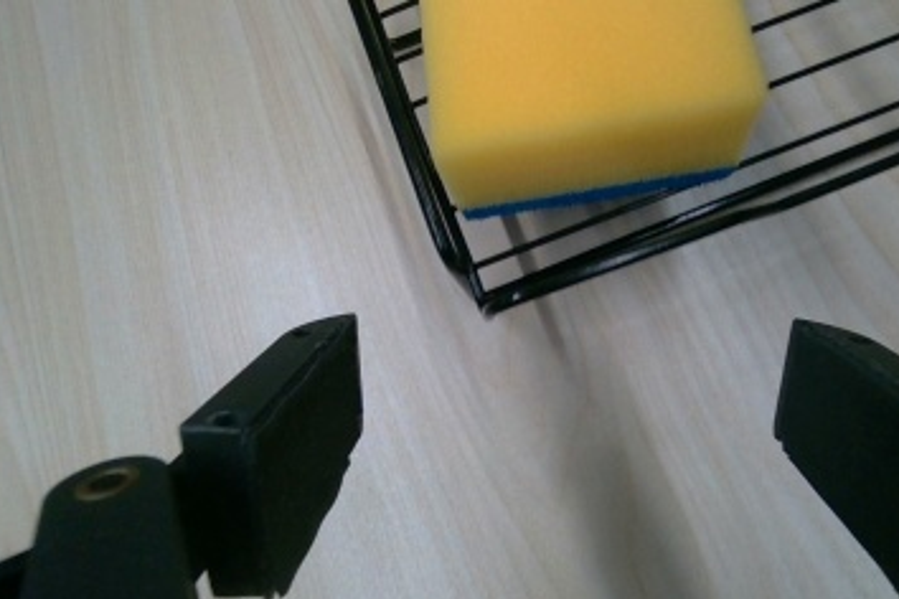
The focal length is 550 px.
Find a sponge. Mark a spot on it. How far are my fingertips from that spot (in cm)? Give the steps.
Where the fingertips would meet: pixel (558, 336), depth: about 11.2 cm
Sponge: pixel (600, 95), depth: about 11.2 cm
Forward = object depth - fingertip depth = 11.2 - 11.2 = 0.0 cm
Right of the fingertips: about 0.9 cm
Down from the fingertips: about -4.9 cm
Distance = sqrt(forward^2 + right^2 + down^2) = sqrt(0.0^2 + 0.9^2 + (-4.9)^2) = 5.0 cm
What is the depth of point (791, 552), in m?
0.147
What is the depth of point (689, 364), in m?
0.163
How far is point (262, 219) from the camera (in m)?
0.193
